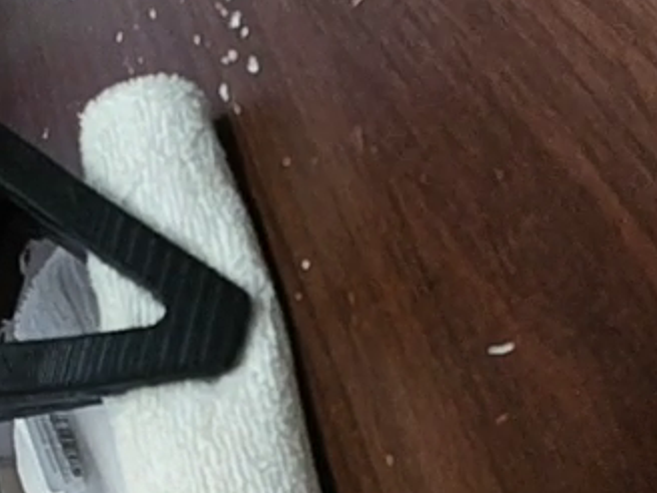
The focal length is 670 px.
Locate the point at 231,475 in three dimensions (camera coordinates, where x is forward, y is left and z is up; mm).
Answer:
(111, 17, -40)

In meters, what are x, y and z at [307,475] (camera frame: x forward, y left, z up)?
(0.115, 0.003, -0.041)

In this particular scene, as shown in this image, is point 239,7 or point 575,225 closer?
point 575,225

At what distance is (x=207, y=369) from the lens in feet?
0.375

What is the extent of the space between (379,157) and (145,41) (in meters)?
0.114

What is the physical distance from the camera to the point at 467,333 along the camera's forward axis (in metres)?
0.095

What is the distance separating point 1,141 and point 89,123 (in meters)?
0.025

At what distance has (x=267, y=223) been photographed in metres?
0.139

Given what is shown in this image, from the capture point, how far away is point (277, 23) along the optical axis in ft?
0.443

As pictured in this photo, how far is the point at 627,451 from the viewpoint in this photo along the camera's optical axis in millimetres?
74

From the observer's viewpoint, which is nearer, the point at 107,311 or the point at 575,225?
the point at 575,225

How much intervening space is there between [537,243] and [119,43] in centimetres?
17.2

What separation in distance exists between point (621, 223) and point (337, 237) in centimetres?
5.5

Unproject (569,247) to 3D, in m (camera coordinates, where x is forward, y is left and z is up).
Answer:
(0.082, -0.030, 0.000)

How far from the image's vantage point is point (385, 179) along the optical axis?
109mm

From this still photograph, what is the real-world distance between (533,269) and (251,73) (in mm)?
82

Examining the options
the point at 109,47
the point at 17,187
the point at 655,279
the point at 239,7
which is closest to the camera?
the point at 655,279

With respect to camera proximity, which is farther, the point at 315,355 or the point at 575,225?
the point at 315,355

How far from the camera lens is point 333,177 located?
120mm

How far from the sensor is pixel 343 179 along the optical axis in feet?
0.389

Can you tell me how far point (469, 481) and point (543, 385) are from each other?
2.0cm

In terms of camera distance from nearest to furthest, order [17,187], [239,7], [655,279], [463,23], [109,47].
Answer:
[655,279] → [463,23] → [17,187] → [239,7] → [109,47]

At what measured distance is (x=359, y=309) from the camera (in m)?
0.115
